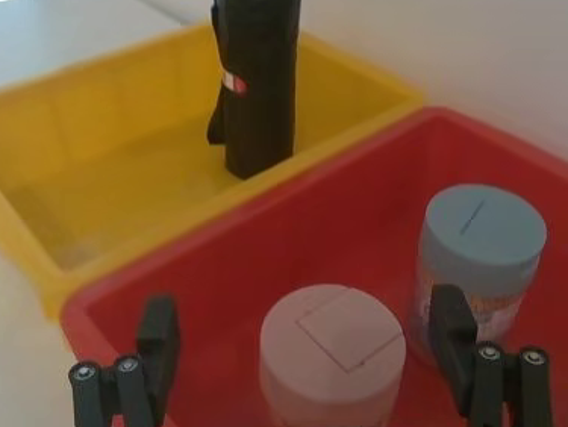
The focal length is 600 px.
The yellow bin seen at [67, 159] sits 15 in from the camera.
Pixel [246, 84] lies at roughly 13 in from the camera.
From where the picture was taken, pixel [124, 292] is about 9 in away.
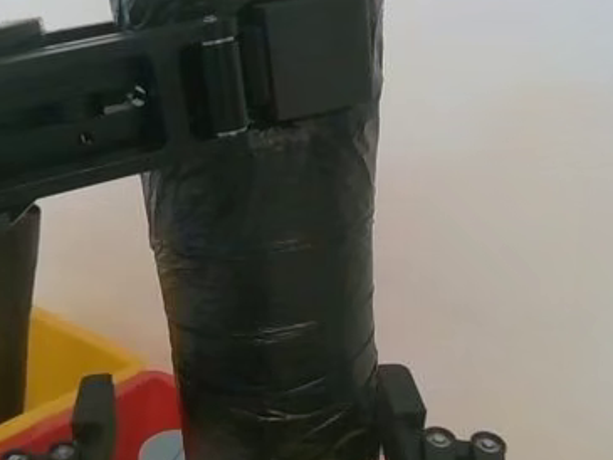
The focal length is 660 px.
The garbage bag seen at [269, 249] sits 5 in from the camera.
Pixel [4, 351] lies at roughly 15 in from the camera.
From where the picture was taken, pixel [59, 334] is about 18 in away.
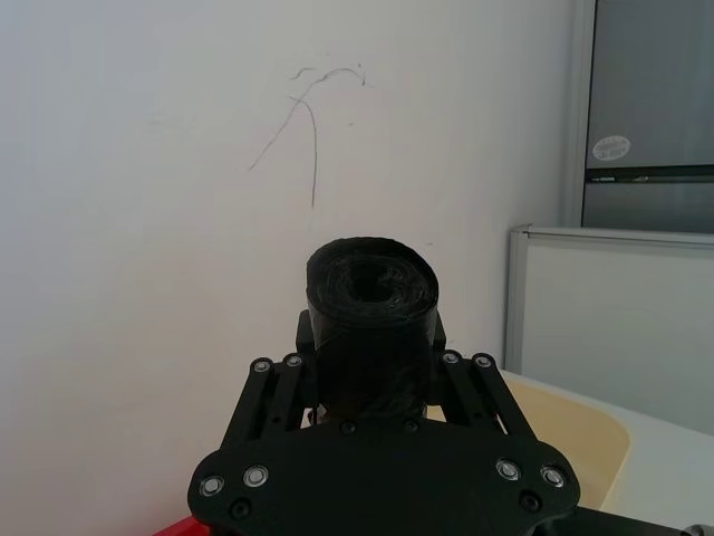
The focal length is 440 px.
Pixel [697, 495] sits 19 in from the camera.
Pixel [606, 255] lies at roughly 26 in from the camera.
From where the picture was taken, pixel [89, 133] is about 12 in away.
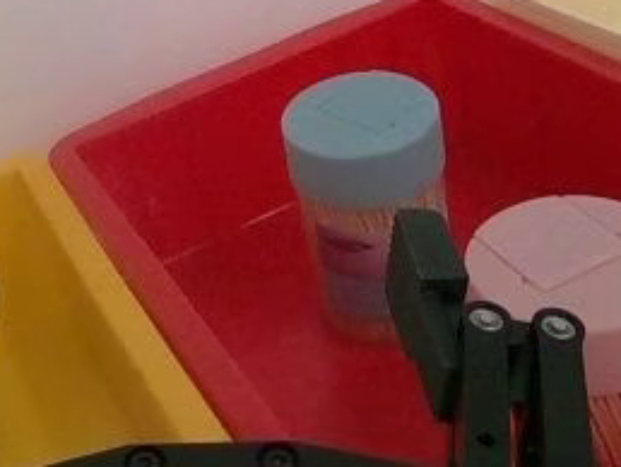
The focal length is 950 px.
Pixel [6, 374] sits 14 in from the camera.
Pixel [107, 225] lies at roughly 12 in from the camera.
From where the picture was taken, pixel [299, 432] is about 13 in away.
